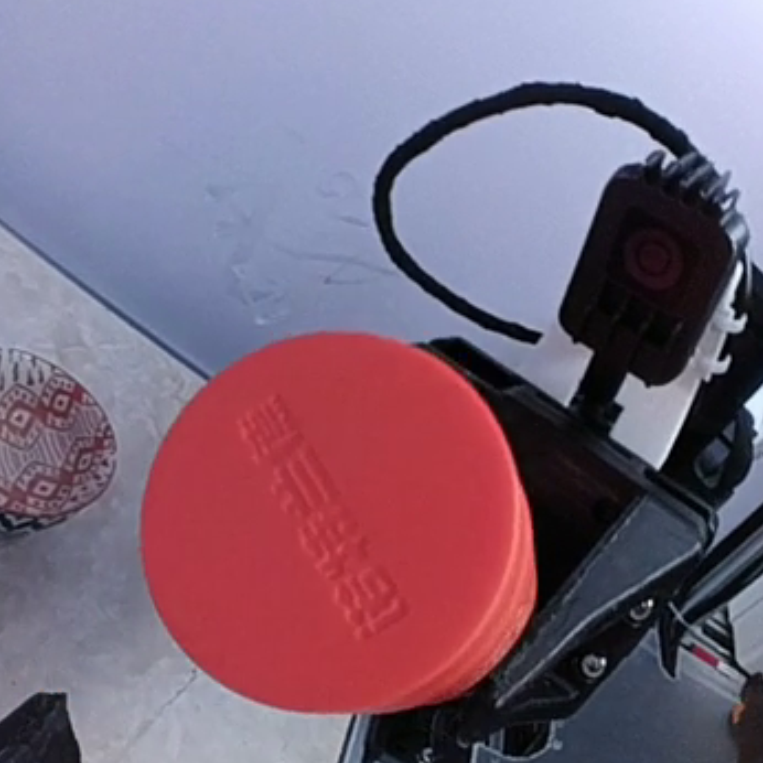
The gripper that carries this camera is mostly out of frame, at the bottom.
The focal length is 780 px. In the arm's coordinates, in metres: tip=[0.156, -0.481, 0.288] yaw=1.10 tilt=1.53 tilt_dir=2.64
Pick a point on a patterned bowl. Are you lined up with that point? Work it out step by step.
Patterned bowl: pixel (16, 439)
Going straight down, the gripper lands at: (409, 739)
Gap right in the image ≈ -0.099 m
Gap up in the image ≈ 0.287 m
Image right, in the arm's axes = (cos(yaw), sin(yaw)) = (cos(1.10), sin(1.10)) = (0.454, 0.891)
Image up, in the arm's axes = (-sin(yaw), cos(yaw)) = (-0.891, 0.454)
Move = gap right × image right + gap up × image up = -0.099 × (0.454, 0.891) + 0.287 × (-0.891, 0.454) = (-0.301, 0.042) m
Target = tip + move = (0.156, -0.481) + (-0.301, 0.042) = (-0.145, -0.439) m
Length of the move = √((-0.301)² + 0.042²) = 0.304 m
Lined up (within 0.02 m)? 0.304 ≥ 0.02, so no
